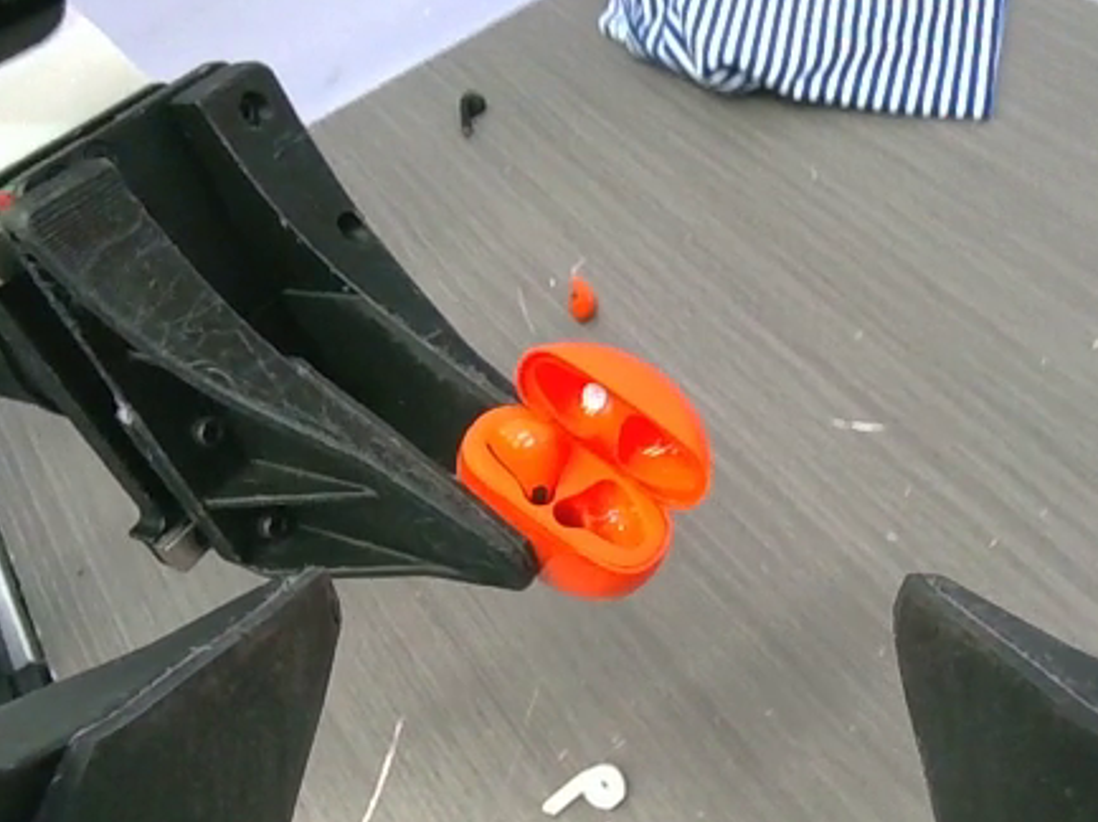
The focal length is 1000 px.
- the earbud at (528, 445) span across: 1.4 centimeters
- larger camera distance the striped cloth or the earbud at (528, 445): the striped cloth
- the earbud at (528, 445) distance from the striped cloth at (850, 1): 52.7 centimeters
